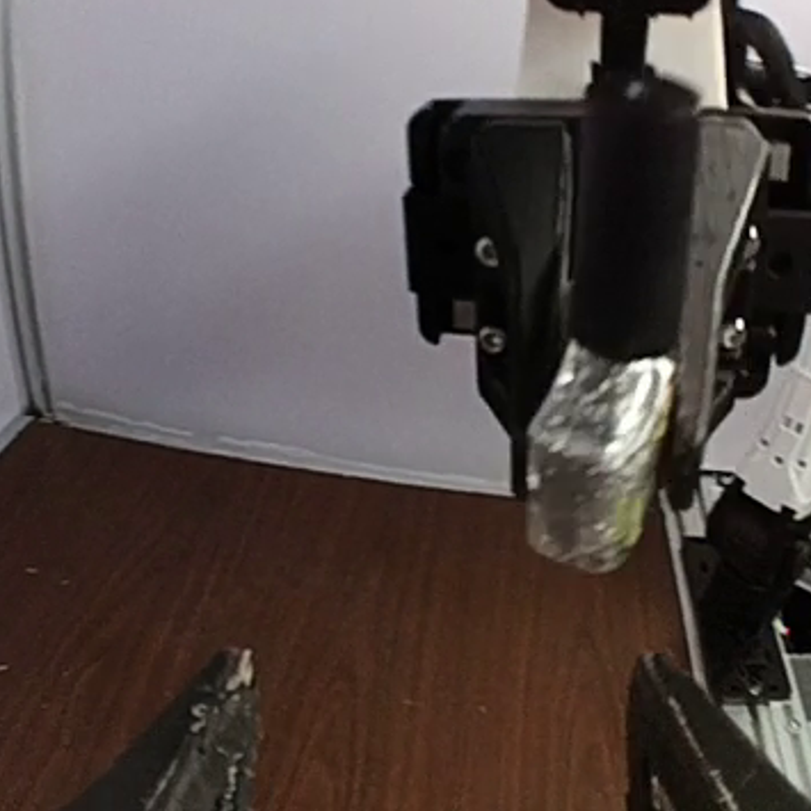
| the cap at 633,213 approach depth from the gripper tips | 2.3cm |
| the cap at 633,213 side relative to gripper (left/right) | right |
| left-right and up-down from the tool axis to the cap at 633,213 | right 2.2cm, up 5.8cm |
